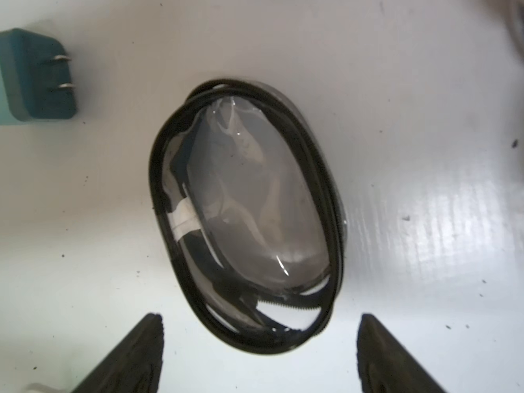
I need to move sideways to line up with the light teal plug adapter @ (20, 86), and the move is 11.6 centimeters left.
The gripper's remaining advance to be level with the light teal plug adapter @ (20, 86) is 7.1 centimeters.
